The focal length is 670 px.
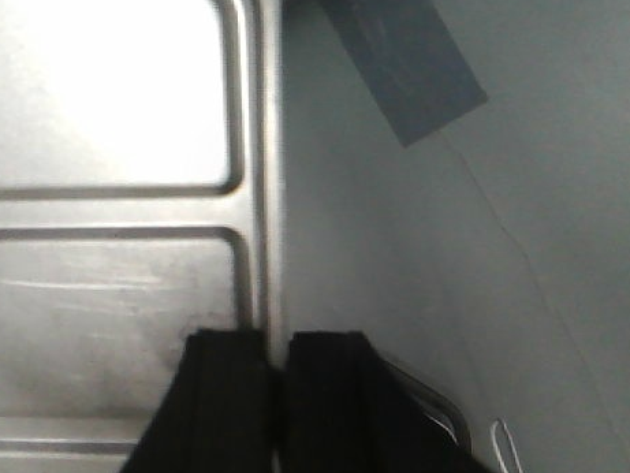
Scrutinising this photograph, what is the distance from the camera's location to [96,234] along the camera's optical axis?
0.122 m

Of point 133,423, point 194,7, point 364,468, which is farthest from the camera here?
point 133,423

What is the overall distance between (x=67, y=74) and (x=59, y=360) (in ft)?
0.181

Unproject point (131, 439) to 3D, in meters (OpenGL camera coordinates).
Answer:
(-0.036, -0.040, -0.134)

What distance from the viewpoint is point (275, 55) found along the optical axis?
0.360 feet

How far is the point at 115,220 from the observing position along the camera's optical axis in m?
0.121

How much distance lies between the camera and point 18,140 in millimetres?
116

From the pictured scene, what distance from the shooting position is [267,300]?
11.9 cm

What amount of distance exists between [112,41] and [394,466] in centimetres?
8.2

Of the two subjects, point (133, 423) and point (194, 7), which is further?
point (133, 423)

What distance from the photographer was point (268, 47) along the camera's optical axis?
0.360 ft

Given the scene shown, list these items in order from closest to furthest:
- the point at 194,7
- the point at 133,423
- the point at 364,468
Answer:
the point at 364,468, the point at 194,7, the point at 133,423

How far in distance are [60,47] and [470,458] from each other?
0.091m

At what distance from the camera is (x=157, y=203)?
0.391 ft

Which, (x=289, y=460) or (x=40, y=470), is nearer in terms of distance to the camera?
(x=289, y=460)

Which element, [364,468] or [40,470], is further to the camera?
[40,470]

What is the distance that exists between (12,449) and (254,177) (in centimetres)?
7.5

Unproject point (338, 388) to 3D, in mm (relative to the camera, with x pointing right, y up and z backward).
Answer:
(3, -21, -97)

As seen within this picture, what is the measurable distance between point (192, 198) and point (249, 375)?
0.118ft

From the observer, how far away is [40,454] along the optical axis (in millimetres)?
135

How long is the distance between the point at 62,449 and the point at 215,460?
0.069 m

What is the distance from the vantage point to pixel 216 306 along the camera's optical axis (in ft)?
0.412

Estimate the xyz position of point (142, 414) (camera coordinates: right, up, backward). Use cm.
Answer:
(-3.4, -3.5, -13.4)
